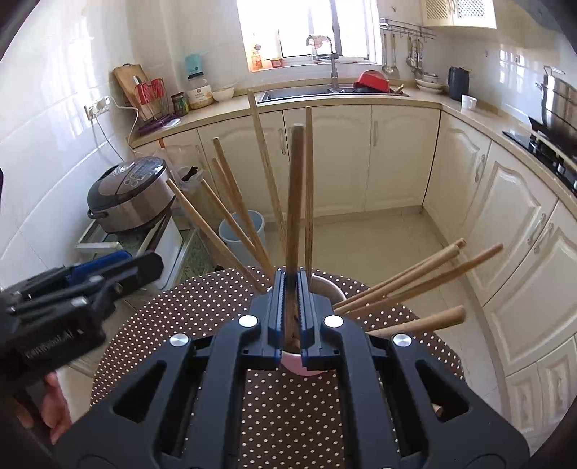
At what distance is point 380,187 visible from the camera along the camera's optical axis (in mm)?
1218

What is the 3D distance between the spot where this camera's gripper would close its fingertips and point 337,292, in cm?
7.3

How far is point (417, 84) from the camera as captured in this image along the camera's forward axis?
1169mm

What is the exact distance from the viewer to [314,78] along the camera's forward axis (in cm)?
127.6

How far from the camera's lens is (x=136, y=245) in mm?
616

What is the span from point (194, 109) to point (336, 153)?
37.13 inches

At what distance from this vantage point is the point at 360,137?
1.018 metres

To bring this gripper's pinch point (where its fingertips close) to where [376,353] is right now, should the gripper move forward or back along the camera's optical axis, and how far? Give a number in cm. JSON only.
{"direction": "back", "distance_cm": 6.6}

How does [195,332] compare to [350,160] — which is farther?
[350,160]

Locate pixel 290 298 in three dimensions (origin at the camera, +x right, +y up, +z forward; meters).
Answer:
(0.000, -0.042, 0.120)

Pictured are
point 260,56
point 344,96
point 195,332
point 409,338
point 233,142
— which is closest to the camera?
point 409,338

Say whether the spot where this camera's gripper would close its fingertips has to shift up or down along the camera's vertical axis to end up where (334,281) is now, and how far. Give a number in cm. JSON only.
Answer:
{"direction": "down", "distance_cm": 5.0}

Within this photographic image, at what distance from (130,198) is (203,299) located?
0.466 m

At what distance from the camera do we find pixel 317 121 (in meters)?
0.964

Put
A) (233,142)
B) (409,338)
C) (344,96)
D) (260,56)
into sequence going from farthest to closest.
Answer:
(260,56) > (233,142) > (344,96) > (409,338)

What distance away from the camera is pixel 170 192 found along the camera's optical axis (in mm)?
688

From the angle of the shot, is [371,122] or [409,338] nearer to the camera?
[409,338]

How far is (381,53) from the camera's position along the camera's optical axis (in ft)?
3.691

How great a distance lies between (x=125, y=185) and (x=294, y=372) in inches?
26.22

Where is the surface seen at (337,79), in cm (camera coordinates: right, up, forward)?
(29.7, 90.7, 117.6)

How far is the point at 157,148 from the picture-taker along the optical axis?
0.980 metres

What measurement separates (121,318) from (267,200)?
1011mm

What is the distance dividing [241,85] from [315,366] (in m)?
1.592

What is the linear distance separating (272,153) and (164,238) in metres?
0.647

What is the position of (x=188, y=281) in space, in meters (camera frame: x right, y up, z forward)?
(-0.174, -0.102, 0.343)

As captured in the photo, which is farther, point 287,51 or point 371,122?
point 287,51

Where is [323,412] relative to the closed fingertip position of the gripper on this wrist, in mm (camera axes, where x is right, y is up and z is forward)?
(36, -178, 52)
